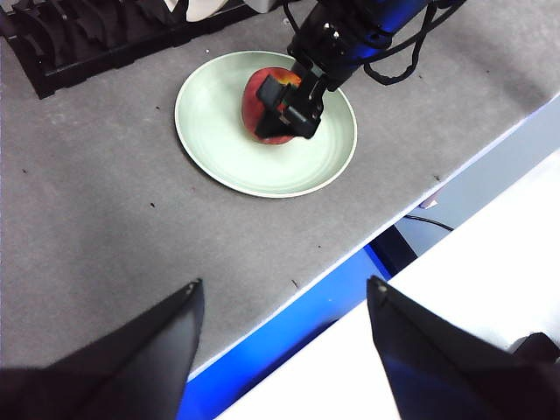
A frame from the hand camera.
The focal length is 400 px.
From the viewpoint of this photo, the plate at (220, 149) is 16.9 in away.
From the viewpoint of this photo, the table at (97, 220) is 14.9 in away.
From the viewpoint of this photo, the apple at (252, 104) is 15.9 in away.
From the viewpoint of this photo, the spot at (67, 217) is 14.7 in away.
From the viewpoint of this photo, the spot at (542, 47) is 24.4 in away.
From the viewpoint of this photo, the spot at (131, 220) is 15.1 in away.
